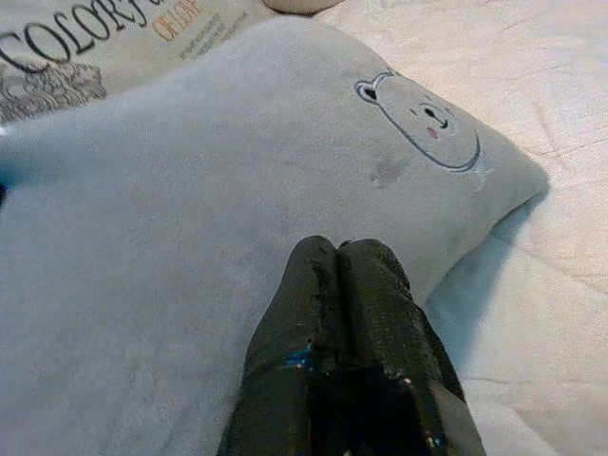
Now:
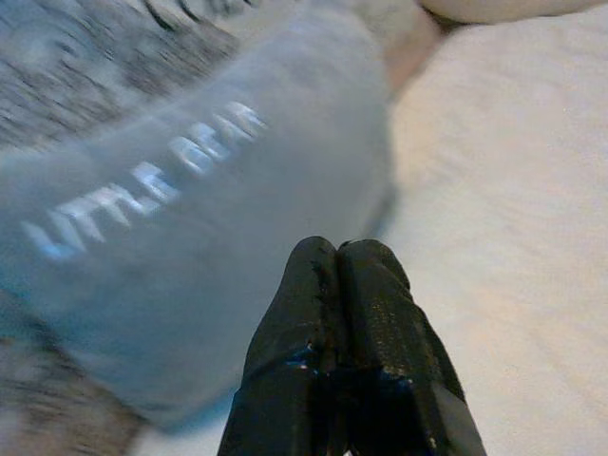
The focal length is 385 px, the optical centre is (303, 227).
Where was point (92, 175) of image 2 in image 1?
out of view
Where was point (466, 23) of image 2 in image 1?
[315, 12]
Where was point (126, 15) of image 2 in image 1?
out of view
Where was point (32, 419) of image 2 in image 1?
out of view
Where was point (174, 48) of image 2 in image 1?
[39, 85]
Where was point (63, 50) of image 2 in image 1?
out of view
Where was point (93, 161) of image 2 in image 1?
out of view
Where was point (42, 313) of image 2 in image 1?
out of view
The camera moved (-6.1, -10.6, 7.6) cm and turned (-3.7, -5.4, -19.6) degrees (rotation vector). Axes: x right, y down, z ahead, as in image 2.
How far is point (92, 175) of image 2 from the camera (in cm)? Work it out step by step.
Same point in image 1: out of view, so can't triangulate
Estimated depth ≈ 23.4 cm
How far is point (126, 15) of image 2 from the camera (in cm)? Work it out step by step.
Same point in image 1: out of view, so can't triangulate
Estimated depth ≈ 35.7 cm
